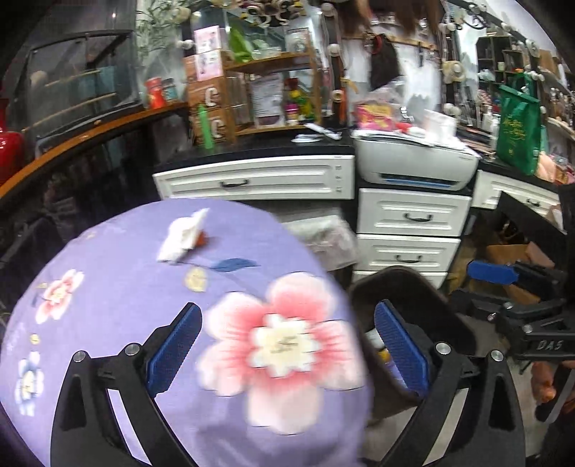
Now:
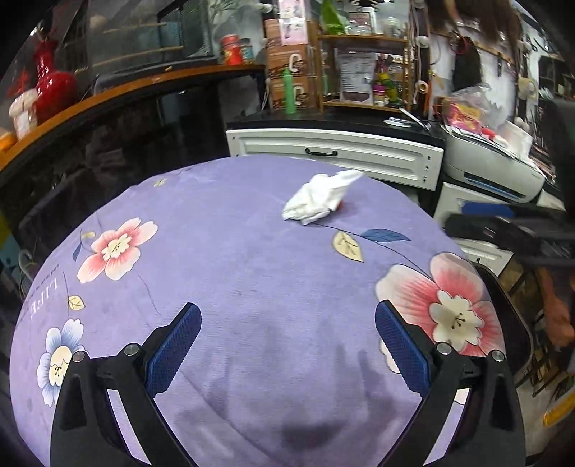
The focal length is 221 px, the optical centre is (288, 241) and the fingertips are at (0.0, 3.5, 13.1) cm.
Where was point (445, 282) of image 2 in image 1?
[280, 305]
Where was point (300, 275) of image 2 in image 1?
[156, 308]
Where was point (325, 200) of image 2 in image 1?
[180, 242]
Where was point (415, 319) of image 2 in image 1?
[236, 343]
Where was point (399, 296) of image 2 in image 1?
[224, 322]
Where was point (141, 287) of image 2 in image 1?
[71, 324]
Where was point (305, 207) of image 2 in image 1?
[167, 250]
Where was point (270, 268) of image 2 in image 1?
[139, 303]
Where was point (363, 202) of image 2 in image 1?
[227, 234]
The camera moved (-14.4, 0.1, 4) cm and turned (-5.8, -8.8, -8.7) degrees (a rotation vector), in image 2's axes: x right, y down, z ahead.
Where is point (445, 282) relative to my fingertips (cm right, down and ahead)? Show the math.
Same point in image 1: (280, 305)
Lens distortion: too large to triangulate
Depth ≈ 18.4 cm
Right of the camera ≈ 16.3 cm
Down from the camera ≈ 4.2 cm
From the fingertips = (right, down, depth) − fingertips = (16.3, 4.2, 18.4) − (0.0, 3.5, 13.1) = (16.3, 0.7, 5.3) cm
Would closing now pinch that exact spot? no
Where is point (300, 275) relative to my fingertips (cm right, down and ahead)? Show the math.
Same point in image 1: (156, 308)
Lens distortion: too large to triangulate
Depth ≈ 21.2 cm
Right of the camera = (x − centre x) × depth / focal length = (300 − 288) × 21.2 / 221 = 1.2 cm
Down from the camera = (y − centre y) × depth / focal length = (275 − 241) × 21.2 / 221 = 3.3 cm
From the fingertips = (right, down, depth) − fingertips = (1.2, 3.3, 21.2) − (0.0, 3.5, 13.1) = (1.2, -0.2, 8.1) cm
Would closing now pinch that exact spot? no
